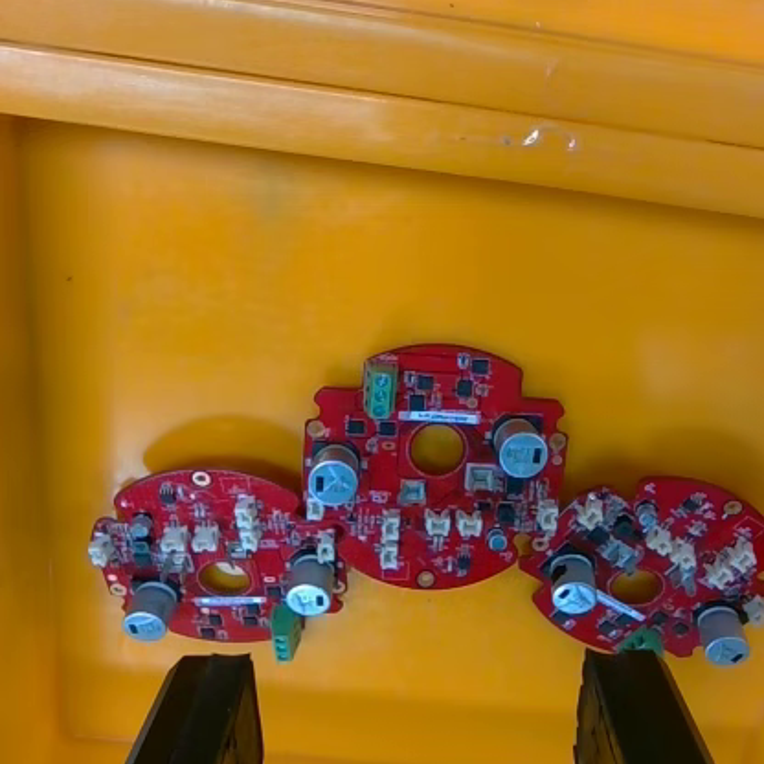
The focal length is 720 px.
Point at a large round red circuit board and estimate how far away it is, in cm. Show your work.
Position in the image: (669, 555)
Edge pixels: (528, 556), (761, 573)
Span in pixels = √((761 − 528)² + (573 − 556)²) = 234 px
Physical span ≈ 8.6 cm
Distance from the camera = focal length × physical span / span in pixels = 720 × 8.6 / 234 = 26.5 cm
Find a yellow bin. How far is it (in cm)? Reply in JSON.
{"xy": [247, 92], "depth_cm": 15.7}
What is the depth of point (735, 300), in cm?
24.1
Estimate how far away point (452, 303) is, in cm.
24.2
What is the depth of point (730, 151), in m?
0.160
